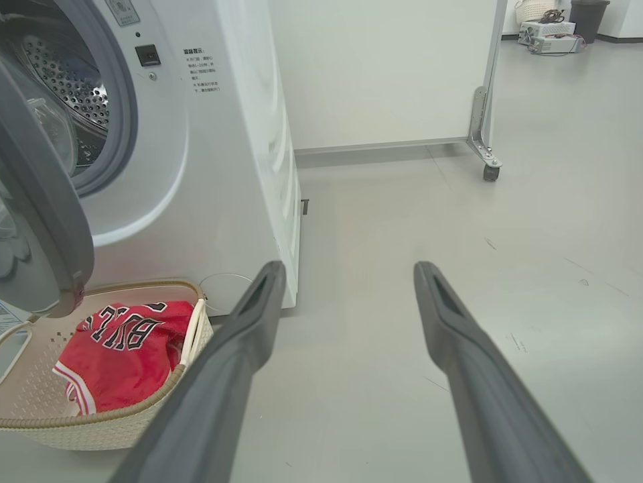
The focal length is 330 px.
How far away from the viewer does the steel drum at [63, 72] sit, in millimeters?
about 662 millimeters
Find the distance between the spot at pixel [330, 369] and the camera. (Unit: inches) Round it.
about 21 inches
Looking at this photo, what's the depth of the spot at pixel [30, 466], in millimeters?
about 465 millimeters
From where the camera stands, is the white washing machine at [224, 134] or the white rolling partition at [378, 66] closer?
the white washing machine
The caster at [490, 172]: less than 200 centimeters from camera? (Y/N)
Y
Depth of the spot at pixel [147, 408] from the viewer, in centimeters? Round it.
about 38 centimeters
